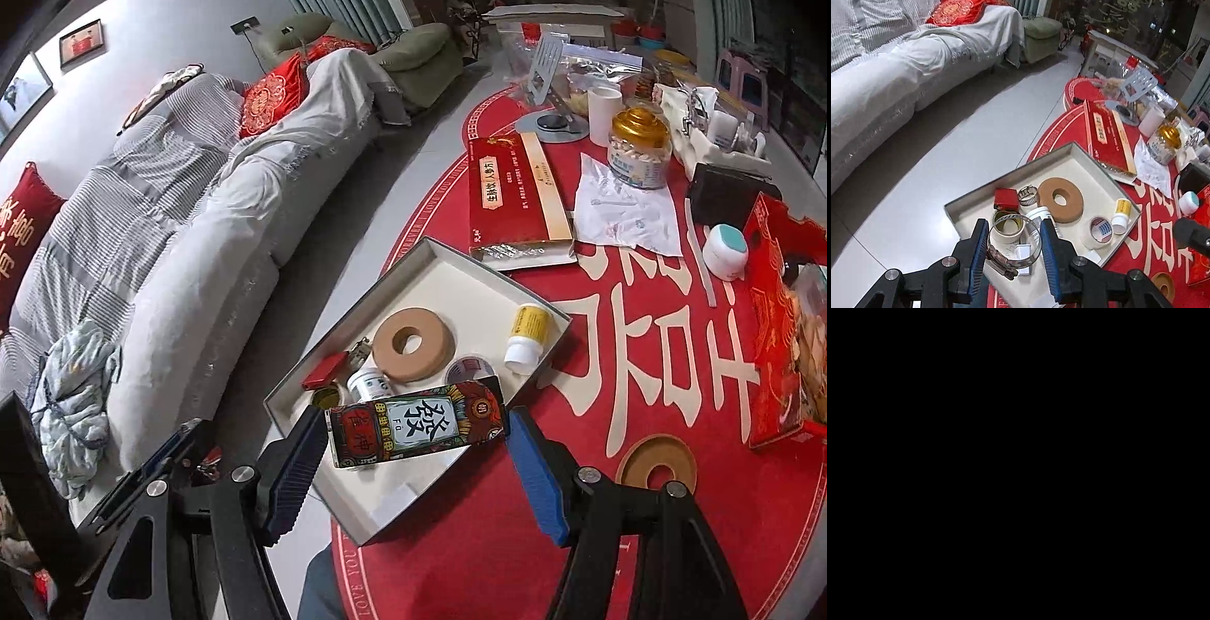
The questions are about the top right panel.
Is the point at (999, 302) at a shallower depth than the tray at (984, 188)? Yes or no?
yes

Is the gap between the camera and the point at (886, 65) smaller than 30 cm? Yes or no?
no

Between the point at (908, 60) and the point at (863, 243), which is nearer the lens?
the point at (863, 243)

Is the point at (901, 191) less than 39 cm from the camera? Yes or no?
no

